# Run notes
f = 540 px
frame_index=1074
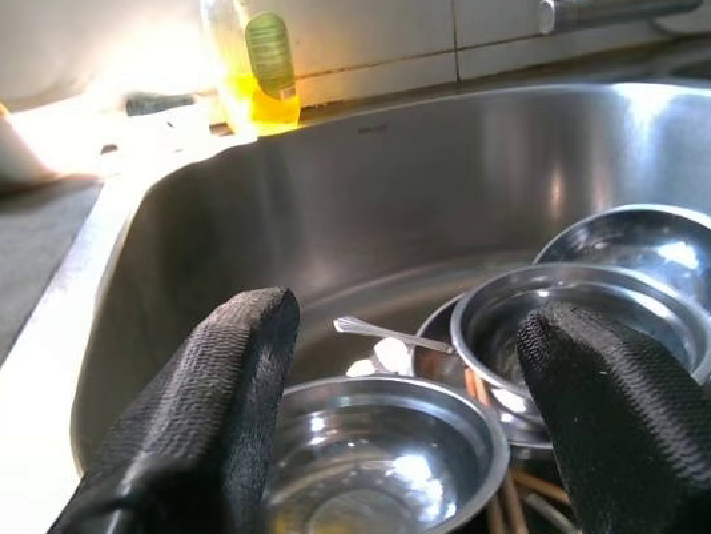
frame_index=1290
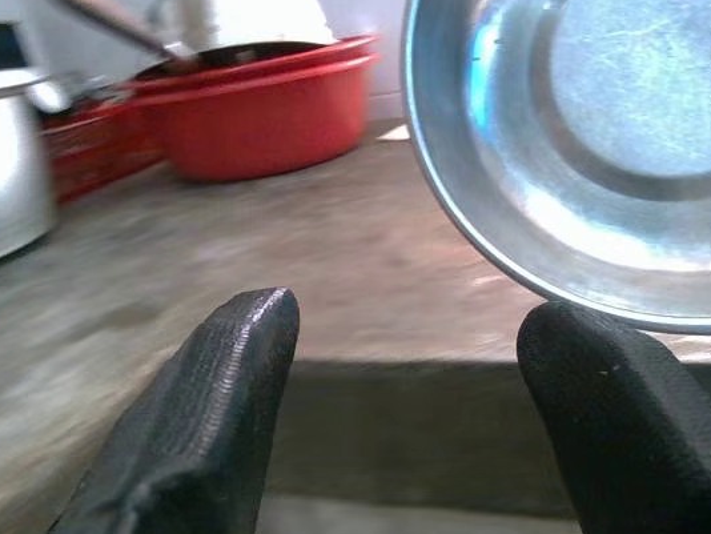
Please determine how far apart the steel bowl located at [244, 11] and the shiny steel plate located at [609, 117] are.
about 17.5 in

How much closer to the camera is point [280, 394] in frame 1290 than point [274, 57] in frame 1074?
14.7 in

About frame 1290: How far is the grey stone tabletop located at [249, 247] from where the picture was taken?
about 13.8 in

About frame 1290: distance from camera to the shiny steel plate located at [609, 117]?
about 6.4 in

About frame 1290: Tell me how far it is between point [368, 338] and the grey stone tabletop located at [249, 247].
about 6.1 in

